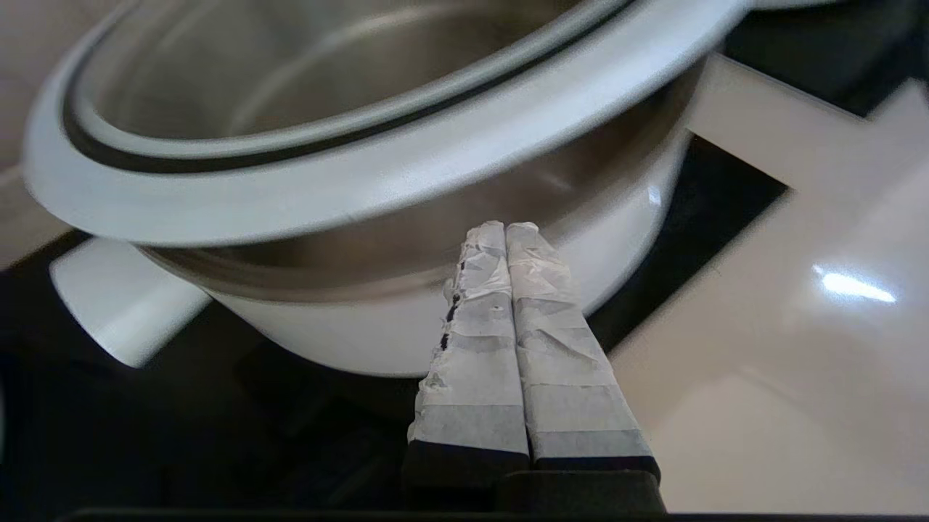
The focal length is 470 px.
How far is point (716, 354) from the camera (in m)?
0.254
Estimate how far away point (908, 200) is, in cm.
28.2
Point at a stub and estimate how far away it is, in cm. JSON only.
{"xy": [116, 304], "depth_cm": 21.0}
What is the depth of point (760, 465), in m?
0.226
